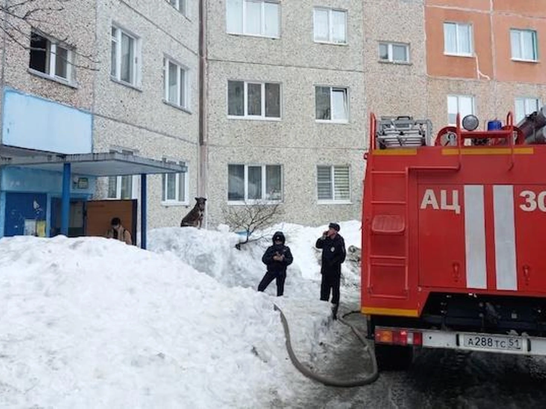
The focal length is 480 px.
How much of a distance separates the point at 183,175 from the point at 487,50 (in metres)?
14.0

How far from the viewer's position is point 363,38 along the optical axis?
1837cm

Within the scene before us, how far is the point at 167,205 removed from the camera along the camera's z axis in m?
14.1

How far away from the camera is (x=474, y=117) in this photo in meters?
5.10

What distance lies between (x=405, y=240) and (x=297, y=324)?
265 cm

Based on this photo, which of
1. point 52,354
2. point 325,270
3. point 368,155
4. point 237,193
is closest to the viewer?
point 52,354

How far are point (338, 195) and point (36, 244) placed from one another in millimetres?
12385

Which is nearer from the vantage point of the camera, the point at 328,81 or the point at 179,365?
the point at 179,365

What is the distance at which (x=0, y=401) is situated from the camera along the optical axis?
11.9ft

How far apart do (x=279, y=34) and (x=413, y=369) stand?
14421mm

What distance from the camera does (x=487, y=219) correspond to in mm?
4697

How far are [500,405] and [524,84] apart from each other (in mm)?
19163

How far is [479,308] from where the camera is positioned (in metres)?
4.78

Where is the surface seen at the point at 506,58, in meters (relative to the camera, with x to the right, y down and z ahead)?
(10.03, -6.31, 20.17)

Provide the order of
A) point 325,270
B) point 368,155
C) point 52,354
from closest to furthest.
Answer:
point 52,354, point 368,155, point 325,270

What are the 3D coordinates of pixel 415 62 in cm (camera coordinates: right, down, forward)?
(568, -567, 1897)

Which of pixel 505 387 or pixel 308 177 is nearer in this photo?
pixel 505 387

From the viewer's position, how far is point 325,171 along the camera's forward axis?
17607 mm

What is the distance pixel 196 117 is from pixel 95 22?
5.42m

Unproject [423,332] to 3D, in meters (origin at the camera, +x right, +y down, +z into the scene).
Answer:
(1.49, 1.27, 4.71)

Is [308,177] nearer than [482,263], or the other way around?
[482,263]

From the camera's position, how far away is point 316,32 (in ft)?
59.2

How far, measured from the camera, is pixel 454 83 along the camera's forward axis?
1944 centimetres
